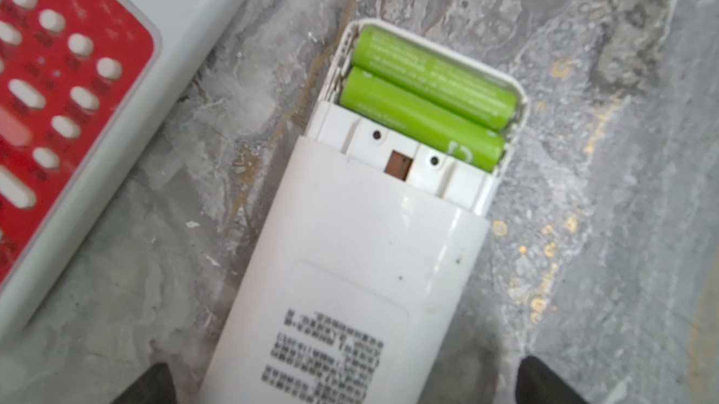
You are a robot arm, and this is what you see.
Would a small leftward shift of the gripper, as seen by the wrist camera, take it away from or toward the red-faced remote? toward
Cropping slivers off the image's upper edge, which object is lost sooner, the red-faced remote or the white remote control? the red-faced remote
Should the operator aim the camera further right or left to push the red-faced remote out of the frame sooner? right
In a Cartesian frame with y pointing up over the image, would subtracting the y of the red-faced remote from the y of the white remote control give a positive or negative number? negative
